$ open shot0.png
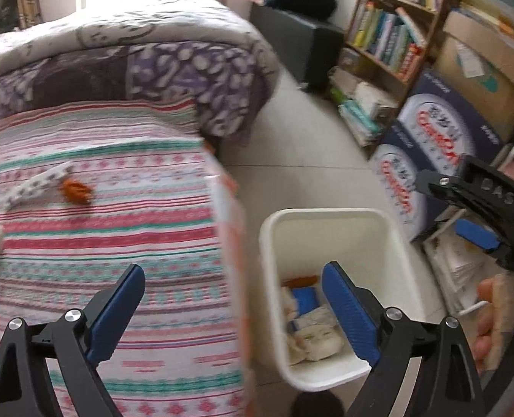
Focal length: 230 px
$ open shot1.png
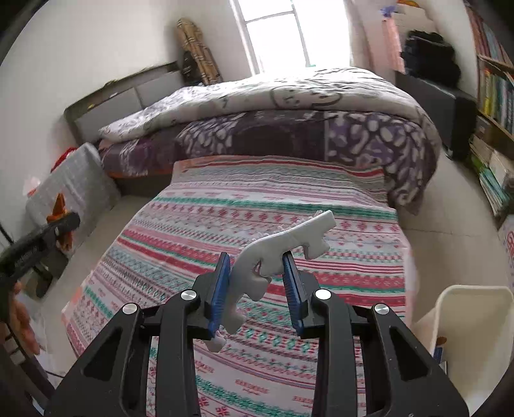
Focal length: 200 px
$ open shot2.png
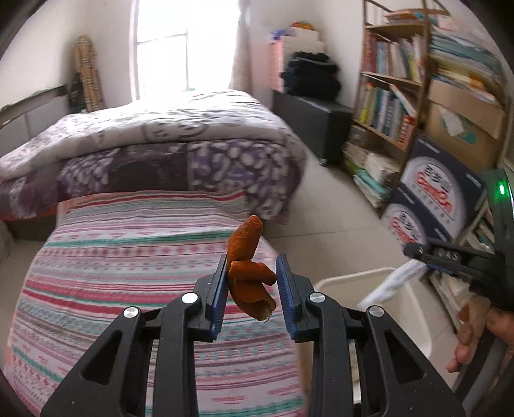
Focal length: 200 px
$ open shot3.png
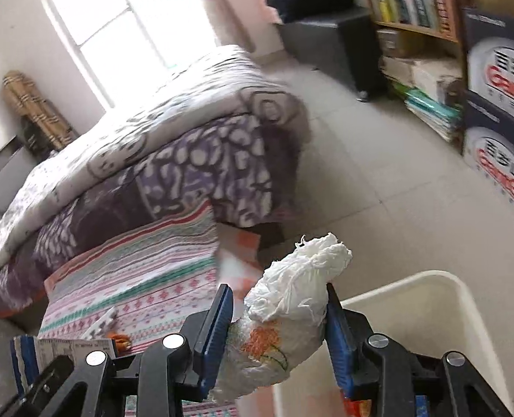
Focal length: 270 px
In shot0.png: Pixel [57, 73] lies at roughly 31.1 centimetres from the camera.
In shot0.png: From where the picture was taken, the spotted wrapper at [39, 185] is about 22.2 centimetres away.
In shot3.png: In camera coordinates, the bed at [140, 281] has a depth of 41.4 centimetres.
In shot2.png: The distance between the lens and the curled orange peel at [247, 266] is 10.0 centimetres.
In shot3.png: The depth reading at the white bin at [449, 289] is 22.3 centimetres.
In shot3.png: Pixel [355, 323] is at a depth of 8.3 centimetres.
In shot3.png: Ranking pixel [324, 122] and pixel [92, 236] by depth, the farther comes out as pixel [324, 122].
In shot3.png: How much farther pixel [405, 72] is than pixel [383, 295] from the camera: 50.7 centimetres.
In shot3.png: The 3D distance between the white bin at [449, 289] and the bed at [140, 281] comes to 45.6 centimetres.
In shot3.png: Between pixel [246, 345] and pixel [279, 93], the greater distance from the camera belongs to pixel [279, 93].
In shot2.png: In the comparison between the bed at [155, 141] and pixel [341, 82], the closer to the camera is the bed at [155, 141].
